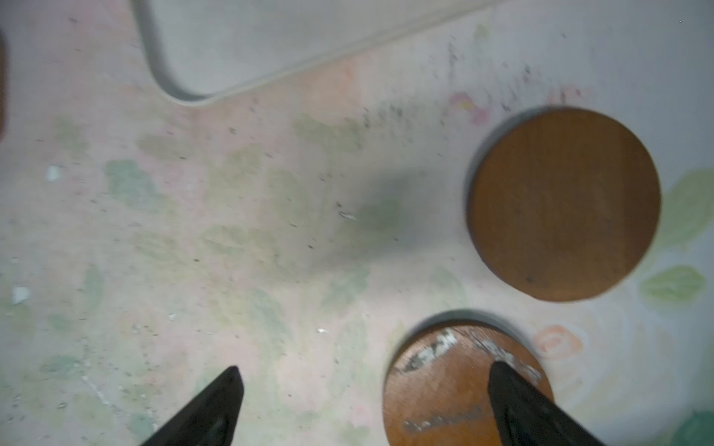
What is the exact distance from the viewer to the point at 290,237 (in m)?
0.18

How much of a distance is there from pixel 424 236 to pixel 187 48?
0.21m

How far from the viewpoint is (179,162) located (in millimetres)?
183

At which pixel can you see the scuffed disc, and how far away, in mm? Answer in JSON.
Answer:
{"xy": [444, 389], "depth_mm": 166}

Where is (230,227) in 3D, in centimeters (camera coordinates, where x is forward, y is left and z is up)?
(18.2, 9.6, 0.4)

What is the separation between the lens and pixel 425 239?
0.17 meters

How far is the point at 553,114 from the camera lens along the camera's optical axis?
0.15 metres

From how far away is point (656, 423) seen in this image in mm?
163

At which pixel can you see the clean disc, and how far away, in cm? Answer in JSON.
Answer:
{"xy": [563, 204], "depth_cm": 15.5}

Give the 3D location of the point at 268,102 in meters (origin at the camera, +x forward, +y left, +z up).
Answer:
(0.175, 0.066, 0.086)

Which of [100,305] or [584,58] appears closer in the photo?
[584,58]

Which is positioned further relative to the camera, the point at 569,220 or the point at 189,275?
the point at 189,275

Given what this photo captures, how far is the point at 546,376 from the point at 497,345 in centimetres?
3.5

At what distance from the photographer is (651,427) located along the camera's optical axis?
163 mm

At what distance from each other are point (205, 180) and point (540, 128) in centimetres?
22.6

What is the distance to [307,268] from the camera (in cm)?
17.8

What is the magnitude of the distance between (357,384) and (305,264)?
8.9 centimetres

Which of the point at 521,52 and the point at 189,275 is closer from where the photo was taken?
the point at 521,52

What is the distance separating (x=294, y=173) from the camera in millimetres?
176
